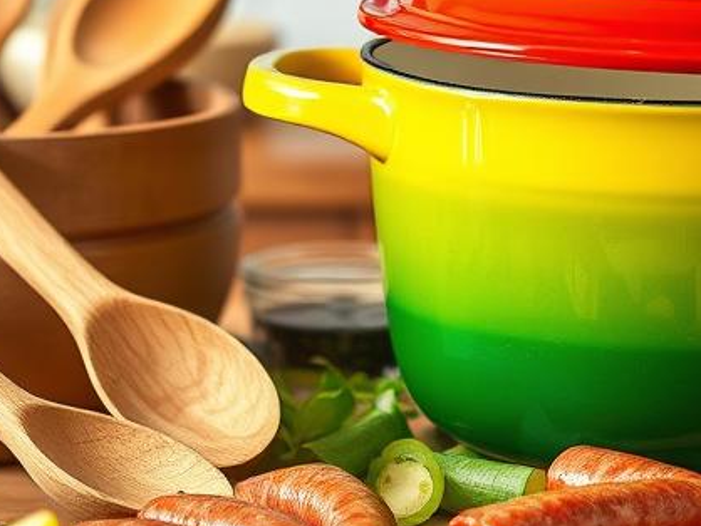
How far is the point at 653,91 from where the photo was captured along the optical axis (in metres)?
1.10

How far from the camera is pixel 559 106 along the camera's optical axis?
1085 millimetres

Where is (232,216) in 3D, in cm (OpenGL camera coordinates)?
(-8, 3, -137)

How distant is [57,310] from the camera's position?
1211 millimetres

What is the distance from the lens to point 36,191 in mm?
1253

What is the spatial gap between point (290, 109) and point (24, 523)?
399 millimetres

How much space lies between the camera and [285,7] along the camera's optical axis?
301 centimetres

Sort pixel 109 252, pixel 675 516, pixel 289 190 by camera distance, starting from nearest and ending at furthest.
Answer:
1. pixel 675 516
2. pixel 109 252
3. pixel 289 190

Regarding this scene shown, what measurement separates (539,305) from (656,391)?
76 mm

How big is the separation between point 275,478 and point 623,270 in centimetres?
21

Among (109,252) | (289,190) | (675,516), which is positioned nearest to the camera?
(675,516)

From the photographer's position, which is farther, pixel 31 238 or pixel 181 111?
pixel 181 111

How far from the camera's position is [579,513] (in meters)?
1.02

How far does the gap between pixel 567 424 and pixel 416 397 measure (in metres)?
0.12

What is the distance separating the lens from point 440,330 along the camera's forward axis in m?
1.19

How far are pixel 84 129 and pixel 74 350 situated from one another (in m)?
0.15

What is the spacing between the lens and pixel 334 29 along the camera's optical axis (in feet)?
9.95

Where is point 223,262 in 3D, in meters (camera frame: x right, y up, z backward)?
(-0.08, 0.00, -1.35)

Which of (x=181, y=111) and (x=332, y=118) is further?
(x=181, y=111)

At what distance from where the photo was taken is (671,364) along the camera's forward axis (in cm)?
112

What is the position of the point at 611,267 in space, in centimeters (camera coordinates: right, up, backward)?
(14, 0, -111)

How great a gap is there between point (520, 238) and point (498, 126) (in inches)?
2.4
